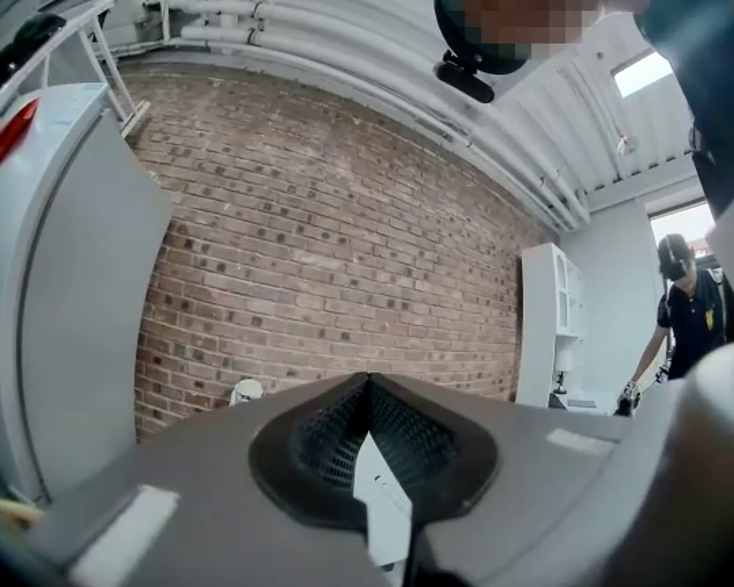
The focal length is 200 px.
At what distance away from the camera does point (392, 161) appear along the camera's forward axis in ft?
3.282

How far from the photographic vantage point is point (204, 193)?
0.638 metres

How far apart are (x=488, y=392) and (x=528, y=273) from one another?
0.874m

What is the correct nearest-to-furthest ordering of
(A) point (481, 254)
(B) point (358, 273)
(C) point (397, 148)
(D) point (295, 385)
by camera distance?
(D) point (295, 385) < (B) point (358, 273) < (C) point (397, 148) < (A) point (481, 254)

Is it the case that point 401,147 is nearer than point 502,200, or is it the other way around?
point 401,147

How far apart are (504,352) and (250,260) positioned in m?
1.569

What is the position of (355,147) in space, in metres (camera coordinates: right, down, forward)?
(-0.059, -0.758, 0.918)

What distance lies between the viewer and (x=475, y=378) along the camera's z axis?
1.104 m

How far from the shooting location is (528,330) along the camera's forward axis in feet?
3.983

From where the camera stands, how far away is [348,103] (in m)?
0.928

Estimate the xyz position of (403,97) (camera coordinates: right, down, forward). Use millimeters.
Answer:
(209, -1104, 862)

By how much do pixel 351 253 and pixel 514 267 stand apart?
50.79 inches

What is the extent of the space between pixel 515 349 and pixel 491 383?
1.162ft

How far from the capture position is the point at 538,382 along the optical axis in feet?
3.501

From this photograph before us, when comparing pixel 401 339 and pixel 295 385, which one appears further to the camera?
pixel 401 339

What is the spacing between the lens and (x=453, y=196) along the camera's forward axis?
116.1 cm

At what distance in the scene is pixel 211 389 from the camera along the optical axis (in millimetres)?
616

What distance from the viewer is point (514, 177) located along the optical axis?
4.297ft

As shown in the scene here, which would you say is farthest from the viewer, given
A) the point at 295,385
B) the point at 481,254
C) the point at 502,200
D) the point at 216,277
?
the point at 502,200

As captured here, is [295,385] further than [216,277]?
Yes

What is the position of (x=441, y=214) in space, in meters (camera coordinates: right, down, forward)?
(0.430, -0.456, 1.098)

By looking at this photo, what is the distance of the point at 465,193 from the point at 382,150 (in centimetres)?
63.9

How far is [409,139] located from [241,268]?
1.210 metres
